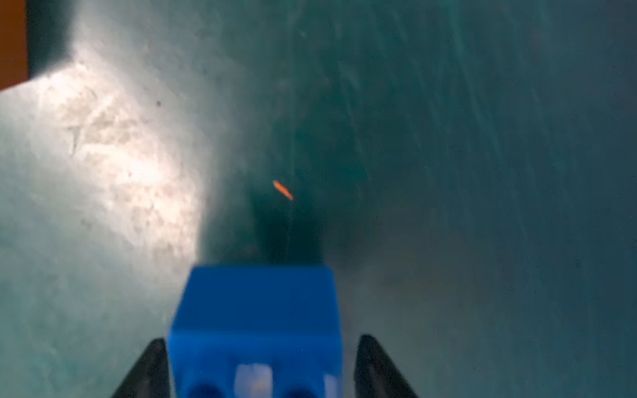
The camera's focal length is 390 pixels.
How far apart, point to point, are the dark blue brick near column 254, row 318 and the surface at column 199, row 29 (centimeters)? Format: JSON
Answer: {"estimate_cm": 6.0}
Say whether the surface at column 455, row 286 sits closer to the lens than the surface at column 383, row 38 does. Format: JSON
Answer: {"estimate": false}
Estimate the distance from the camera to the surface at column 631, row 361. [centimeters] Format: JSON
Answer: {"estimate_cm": 13.2}
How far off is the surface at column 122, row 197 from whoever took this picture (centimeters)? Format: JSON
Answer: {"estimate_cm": 9.8}
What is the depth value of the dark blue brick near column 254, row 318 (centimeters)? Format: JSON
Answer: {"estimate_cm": 8.3}
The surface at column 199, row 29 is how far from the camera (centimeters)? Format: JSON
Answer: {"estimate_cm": 8.3}
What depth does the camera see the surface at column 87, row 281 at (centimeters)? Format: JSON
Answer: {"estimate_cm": 10.8}
